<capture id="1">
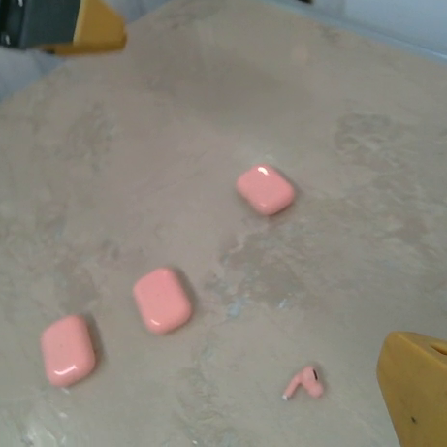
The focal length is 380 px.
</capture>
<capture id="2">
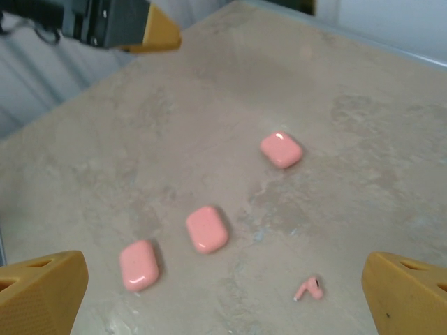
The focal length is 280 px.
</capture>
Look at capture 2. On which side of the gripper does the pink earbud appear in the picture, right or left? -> right
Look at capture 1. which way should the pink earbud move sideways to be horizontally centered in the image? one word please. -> left
